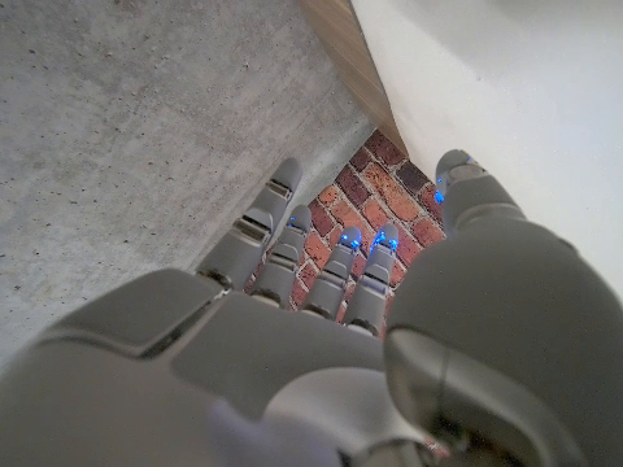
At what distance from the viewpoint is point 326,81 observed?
0.712 m

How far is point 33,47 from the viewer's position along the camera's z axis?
38.8 cm

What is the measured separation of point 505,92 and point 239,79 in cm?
50.0

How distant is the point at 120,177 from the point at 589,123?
660 mm

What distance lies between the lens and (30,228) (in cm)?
54.0

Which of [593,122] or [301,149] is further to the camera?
[301,149]

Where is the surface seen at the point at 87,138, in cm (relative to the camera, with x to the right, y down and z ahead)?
(-35.0, -13.8, 49.3)

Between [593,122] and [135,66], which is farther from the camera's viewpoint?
[135,66]

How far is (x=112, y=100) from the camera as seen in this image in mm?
477

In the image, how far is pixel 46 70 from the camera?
409mm

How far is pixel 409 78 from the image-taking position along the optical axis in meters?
0.322

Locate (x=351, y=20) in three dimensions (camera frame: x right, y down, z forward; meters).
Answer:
(0.051, -0.247, 0.368)

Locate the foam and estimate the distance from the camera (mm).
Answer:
(618, 143), 148 mm

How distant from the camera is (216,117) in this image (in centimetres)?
60.5

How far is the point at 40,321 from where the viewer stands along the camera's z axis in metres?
0.709

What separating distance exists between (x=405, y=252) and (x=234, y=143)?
511 millimetres

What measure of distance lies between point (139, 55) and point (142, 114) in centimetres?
9.0

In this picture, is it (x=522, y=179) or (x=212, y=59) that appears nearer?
(x=522, y=179)
